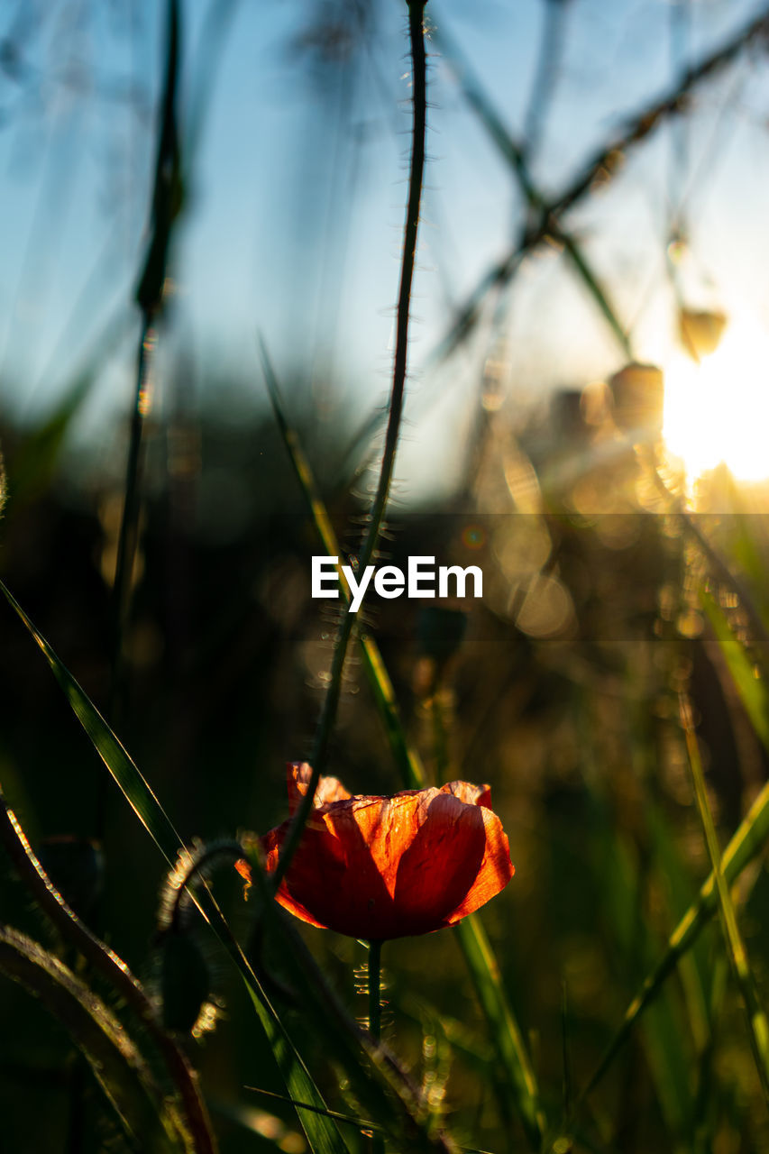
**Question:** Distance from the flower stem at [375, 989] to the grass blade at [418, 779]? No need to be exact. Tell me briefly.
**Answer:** Somewhere around 3 inches.

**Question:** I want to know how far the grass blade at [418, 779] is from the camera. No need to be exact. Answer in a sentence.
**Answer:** That's 13 inches.

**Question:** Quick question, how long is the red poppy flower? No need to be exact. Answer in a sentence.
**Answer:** I'd say 2 inches.

